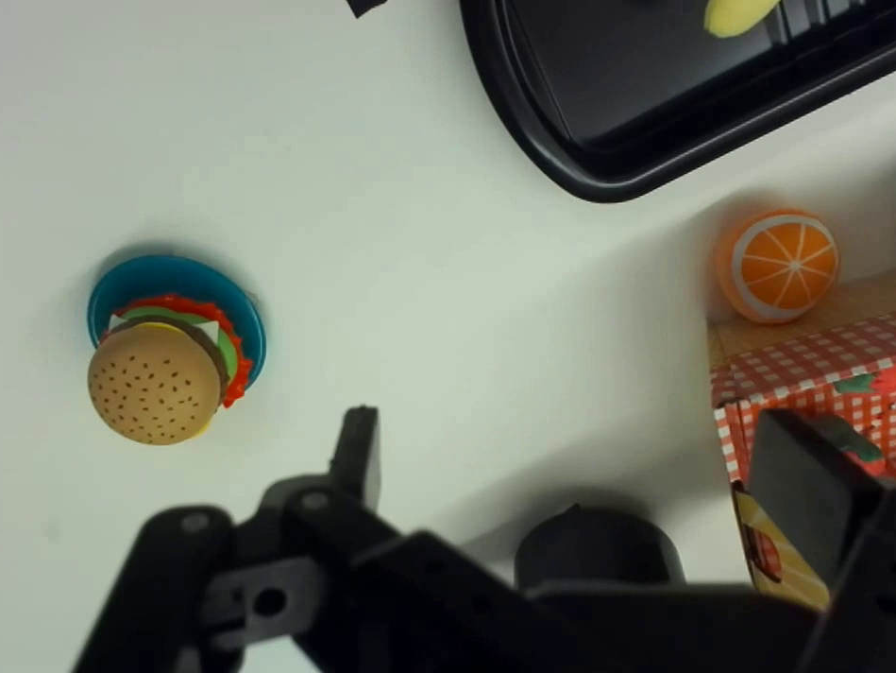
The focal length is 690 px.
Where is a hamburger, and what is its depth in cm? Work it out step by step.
Position in the image: (172, 365)
Edge pixels: (95, 409), (232, 328)
Apparent span = sqrt((232 - 95)**2 + (409 - 328)**2) = 159 px
True span ~ 7.8 cm
Depth = focal length * true span / apparent span = 690 * 7.8 / 159 = 33.8 cm
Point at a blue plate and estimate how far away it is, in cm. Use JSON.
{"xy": [155, 275], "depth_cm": 37.0}
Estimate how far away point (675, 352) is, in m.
0.409
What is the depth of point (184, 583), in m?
0.095
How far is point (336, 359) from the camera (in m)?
0.410
